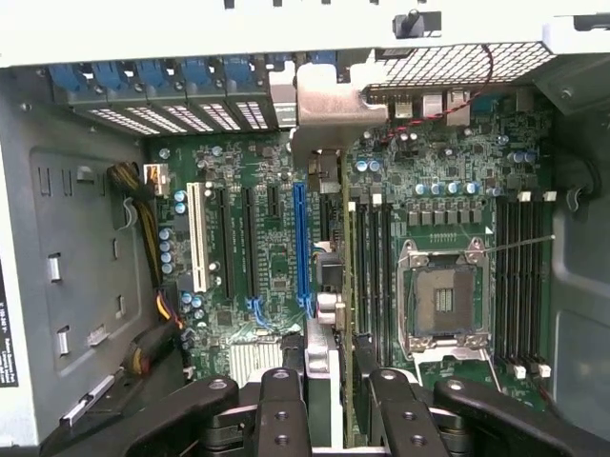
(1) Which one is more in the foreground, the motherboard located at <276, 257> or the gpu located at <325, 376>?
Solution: gpu
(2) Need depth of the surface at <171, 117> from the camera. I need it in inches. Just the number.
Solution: 9.1
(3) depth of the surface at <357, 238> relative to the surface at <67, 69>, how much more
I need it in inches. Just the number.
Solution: 5.2
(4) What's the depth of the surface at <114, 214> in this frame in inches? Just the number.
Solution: 9.7
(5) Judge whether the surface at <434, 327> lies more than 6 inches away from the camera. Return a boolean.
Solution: True
